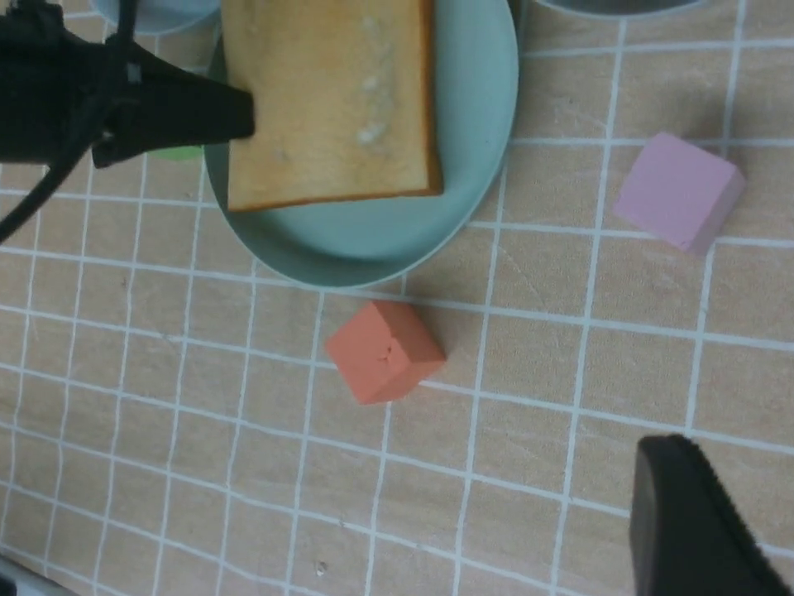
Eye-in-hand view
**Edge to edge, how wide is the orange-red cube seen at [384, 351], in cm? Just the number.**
4.8

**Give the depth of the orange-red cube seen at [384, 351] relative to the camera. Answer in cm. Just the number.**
35.0

